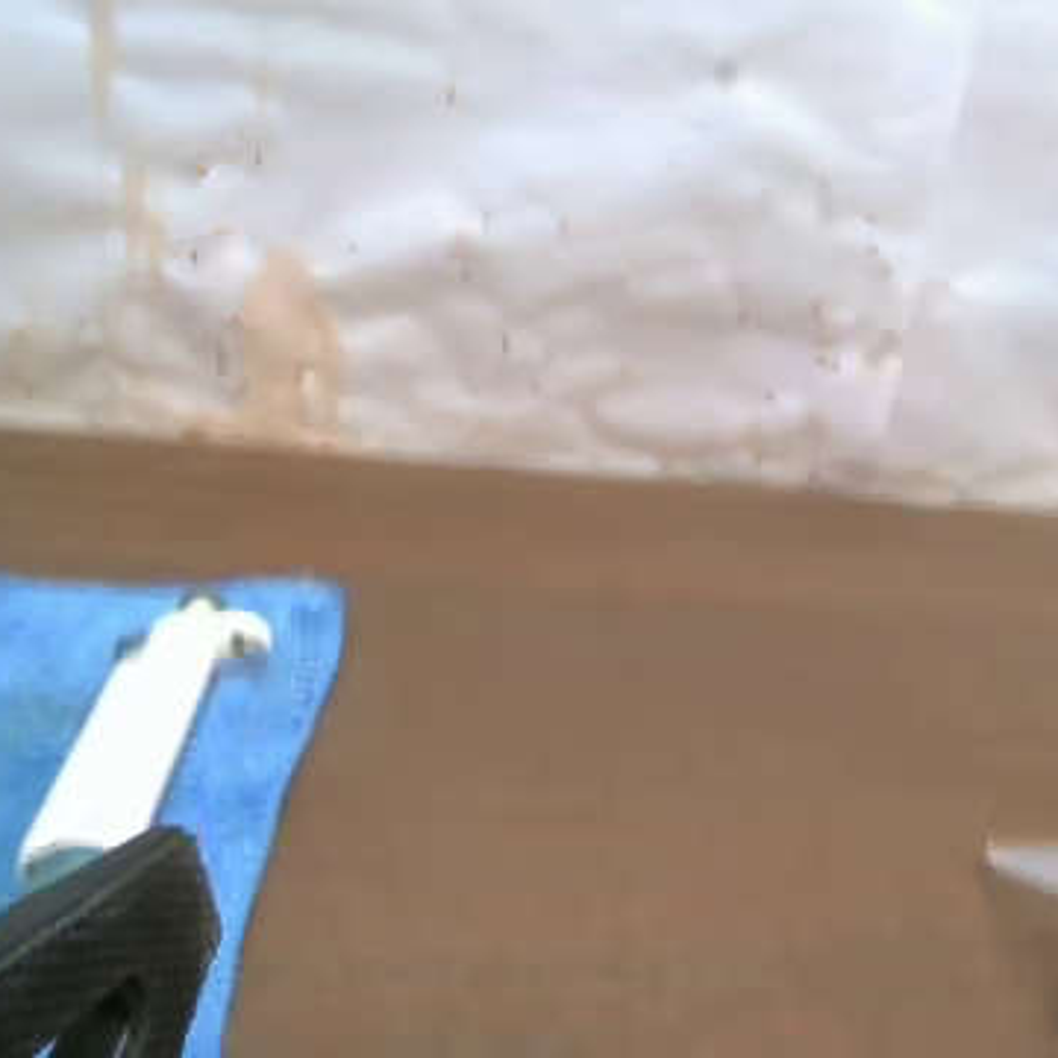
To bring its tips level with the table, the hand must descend 0.18 m.
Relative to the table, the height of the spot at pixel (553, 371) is 0.06 m.
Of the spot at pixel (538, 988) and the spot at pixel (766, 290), the spot at pixel (766, 290) is higher.
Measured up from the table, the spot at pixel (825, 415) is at 0.05 m.
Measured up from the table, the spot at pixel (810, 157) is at 0.21 m.
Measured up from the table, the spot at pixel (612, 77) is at 0.24 m.
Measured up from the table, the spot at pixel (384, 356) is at 0.06 m.
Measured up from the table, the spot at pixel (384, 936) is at 0.00 m.
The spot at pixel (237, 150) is 0.17 m above the table.
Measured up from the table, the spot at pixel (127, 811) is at 0.02 m.
